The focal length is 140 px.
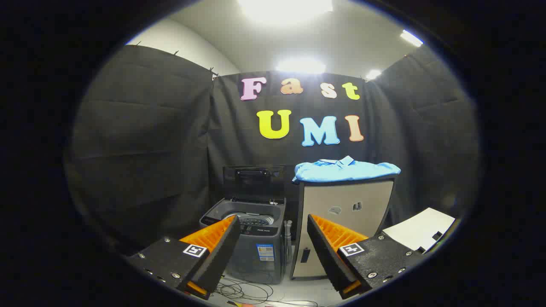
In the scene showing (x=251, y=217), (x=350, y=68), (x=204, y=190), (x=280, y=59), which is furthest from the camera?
(x=280, y=59)

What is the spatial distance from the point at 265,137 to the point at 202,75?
0.98m

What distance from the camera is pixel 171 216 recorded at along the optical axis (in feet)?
2.37

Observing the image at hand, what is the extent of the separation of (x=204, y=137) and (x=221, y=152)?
0.744 feet

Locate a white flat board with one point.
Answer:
(420, 232)

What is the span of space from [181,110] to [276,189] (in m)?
0.97

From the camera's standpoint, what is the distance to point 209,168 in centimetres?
114.6

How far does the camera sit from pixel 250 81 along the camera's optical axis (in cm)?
121.8

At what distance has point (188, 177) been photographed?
0.92 meters

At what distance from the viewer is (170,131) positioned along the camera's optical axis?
30.06 inches

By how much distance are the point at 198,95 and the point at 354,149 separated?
1.54m

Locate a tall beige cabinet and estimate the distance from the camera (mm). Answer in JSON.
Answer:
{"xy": [345, 221], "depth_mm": 414}

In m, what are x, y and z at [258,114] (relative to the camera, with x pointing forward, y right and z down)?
(1.228, -0.157, -0.483)

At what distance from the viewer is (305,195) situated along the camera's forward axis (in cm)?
43.7

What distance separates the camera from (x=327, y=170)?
1.519ft

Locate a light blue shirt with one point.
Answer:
(345, 169)

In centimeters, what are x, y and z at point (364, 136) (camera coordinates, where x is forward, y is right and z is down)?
(115.5, 86.5, -25.6)

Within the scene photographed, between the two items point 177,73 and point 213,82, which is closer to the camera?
point 177,73

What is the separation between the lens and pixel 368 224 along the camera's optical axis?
1.304ft

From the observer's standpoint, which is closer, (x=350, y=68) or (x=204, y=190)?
(x=204, y=190)

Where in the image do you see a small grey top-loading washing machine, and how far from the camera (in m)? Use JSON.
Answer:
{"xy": [251, 243], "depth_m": 0.450}
